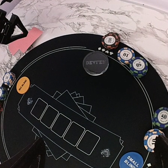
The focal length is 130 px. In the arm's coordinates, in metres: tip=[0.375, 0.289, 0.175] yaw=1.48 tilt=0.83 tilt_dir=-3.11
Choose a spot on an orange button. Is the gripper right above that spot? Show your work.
Orange button: at (22, 85)
Spot straight below the gripper: (110, 135)
Gap right in the picture ≈ -0.231 m
Gap up in the picture ≈ 0.119 m
Picture right, in the arm's axes = (cos(yaw), sin(yaw)) = (cos(1.48), sin(1.48)) = (0.091, 0.996)
Picture up, in the arm's axes = (-sin(yaw), cos(yaw)) = (-0.996, 0.091)
Move = gap right × picture right + gap up × picture up = -0.231 × (0.091, 0.996) + 0.119 × (-0.996, 0.091) = (-0.140, -0.219) m
New position = tip + move = (0.375, 0.289) + (-0.140, -0.219) = (0.235, 0.070) m
Length of the move = √((-0.140)² + (-0.219)²) = 0.260 m
Lined up (within 0.02 m)? 0.260 ≥ 0.02, so no
